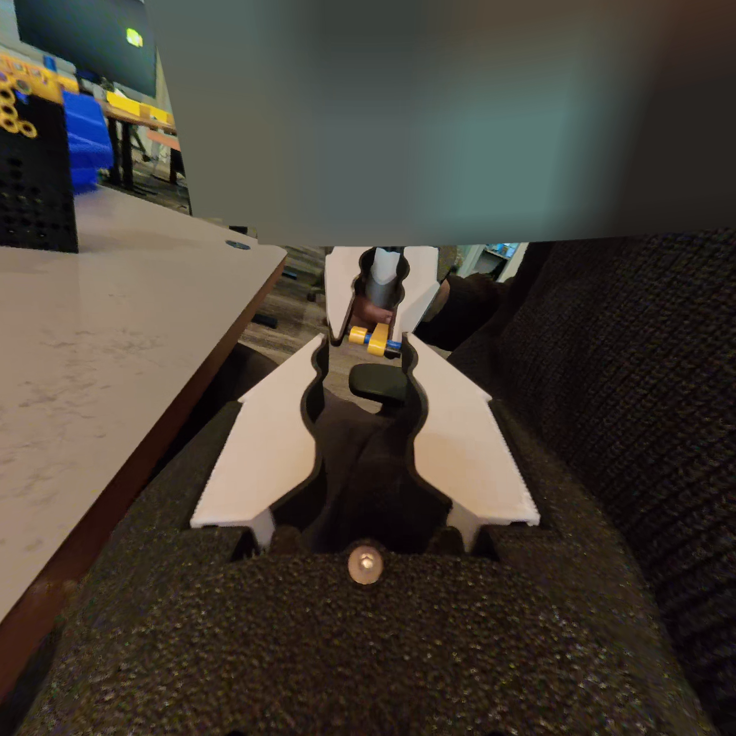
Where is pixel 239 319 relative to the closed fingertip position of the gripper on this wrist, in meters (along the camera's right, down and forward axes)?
(-0.114, -0.029, 0.122)

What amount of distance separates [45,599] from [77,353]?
12.4cm

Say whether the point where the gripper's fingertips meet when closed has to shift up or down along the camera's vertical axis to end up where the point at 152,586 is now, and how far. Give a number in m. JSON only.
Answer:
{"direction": "down", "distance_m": 0.051}

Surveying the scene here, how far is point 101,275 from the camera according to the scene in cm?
24.6

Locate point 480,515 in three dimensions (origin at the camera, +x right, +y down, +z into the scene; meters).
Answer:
(0.023, 0.030, 0.063)

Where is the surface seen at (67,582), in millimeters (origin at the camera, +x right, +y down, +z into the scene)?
(-100, 71, 102)

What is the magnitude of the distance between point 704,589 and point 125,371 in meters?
0.259

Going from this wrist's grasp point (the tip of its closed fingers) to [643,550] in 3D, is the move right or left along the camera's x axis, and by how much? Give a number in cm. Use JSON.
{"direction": "right", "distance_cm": 10.3}

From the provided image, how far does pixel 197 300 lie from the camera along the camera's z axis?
10.54 inches

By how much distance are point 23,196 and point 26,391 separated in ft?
0.613

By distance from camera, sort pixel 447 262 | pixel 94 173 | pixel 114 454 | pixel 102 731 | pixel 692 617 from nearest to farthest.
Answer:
pixel 102 731, pixel 692 617, pixel 114 454, pixel 447 262, pixel 94 173

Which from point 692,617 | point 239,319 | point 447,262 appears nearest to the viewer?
point 692,617

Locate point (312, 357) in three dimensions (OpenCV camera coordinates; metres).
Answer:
(-0.020, -0.004, 0.113)

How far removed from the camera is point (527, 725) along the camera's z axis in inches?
1.46

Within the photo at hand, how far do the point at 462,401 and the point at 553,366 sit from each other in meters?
0.130

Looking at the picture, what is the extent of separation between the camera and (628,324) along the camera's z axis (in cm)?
15.0

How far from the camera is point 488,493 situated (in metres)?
0.068

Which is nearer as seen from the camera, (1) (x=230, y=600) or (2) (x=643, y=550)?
(1) (x=230, y=600)

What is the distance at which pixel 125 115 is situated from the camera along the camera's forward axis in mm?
2665

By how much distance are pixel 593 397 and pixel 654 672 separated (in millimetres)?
136

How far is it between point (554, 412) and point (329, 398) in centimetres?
25.6

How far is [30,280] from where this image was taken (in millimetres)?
209

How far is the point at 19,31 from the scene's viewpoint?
376.3cm

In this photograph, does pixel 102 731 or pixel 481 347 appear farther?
pixel 481 347

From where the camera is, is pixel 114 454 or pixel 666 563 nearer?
pixel 666 563

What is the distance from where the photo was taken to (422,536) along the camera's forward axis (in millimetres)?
186

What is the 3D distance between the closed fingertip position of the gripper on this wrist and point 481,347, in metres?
0.165
